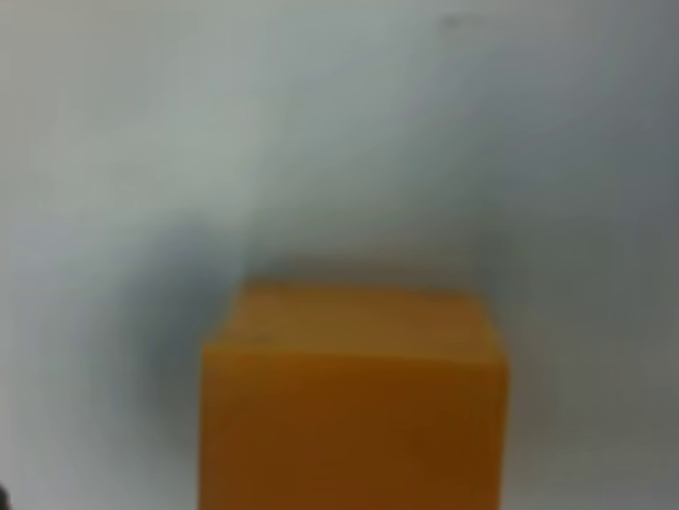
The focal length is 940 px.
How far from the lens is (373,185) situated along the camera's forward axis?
0.154 meters

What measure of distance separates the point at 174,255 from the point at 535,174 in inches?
2.38

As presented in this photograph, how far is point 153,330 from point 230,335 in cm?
3.5

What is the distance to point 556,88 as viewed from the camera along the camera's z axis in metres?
0.150

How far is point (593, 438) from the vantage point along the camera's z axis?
158 millimetres

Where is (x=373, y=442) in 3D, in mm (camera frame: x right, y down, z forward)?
(4, 24, 122)

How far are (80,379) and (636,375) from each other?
0.093 metres

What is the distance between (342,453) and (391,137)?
55 millimetres

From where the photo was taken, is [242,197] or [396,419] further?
[242,197]

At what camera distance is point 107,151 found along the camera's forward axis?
0.154 meters

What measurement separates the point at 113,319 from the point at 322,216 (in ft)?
0.130

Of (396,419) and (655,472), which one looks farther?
(655,472)

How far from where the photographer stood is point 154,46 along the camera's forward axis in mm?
150

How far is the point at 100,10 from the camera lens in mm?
149

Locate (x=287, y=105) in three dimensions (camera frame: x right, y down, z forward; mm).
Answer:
(-8, -24, 152)

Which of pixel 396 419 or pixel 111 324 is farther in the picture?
pixel 111 324

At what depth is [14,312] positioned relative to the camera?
0.518 ft

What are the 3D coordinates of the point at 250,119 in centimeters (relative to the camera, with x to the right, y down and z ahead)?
(-1.5, -2.2, 15.3)

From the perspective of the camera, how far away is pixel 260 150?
0.153 meters

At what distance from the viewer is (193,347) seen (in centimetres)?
15.7
